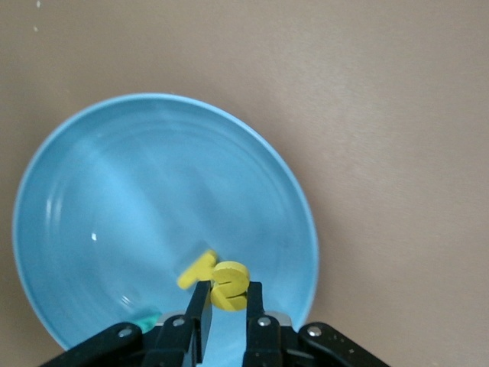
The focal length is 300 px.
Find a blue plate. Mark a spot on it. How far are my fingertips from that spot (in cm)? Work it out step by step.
Where the fingertips would meet: pixel (228, 298), depth ≈ 16.4 cm
Blue plate: pixel (147, 181), depth ≈ 20.2 cm
Forward = object depth - fingertip depth = 20.2 - 16.4 = 3.8 cm
Right of the fingertips ≈ -5.8 cm
Down from the fingertips ≈ -6.6 cm
Total distance = sqrt(forward^2 + right^2 + down^2) = sqrt(3.8^2 + (-5.8)^2 + (-6.6)^2) = 9.6 cm
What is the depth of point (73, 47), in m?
0.199
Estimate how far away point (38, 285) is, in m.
0.204
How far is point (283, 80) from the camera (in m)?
0.186
